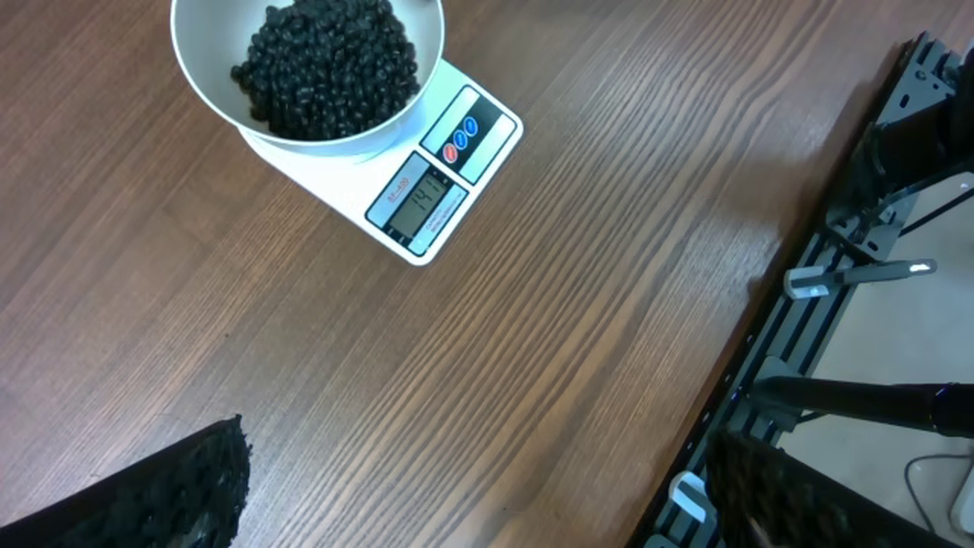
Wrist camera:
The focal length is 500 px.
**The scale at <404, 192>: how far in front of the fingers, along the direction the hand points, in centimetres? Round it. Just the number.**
30

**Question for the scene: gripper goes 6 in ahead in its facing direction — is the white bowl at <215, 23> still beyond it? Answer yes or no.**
Yes

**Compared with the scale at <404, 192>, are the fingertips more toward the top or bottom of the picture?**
Bottom

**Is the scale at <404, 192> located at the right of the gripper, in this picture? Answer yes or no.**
No

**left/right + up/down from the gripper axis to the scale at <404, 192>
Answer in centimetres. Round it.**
left: 7 and down: 4

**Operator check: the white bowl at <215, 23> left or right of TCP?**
left

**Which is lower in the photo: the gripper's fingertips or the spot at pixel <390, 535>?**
The spot at pixel <390, 535>

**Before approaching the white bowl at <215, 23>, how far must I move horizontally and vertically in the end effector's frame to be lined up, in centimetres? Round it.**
left: 18 and up: 8

